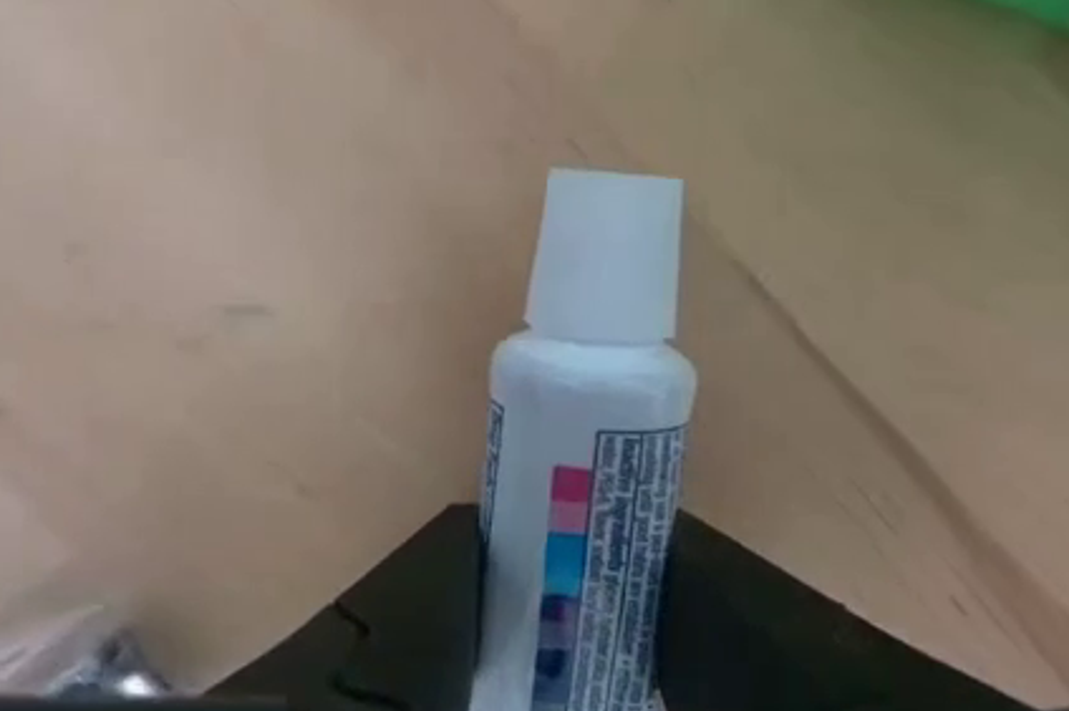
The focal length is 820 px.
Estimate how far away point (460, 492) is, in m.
0.11
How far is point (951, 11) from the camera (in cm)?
10.6
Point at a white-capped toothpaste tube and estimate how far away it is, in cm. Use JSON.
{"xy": [593, 381], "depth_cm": 7.9}
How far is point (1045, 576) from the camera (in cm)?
11.2
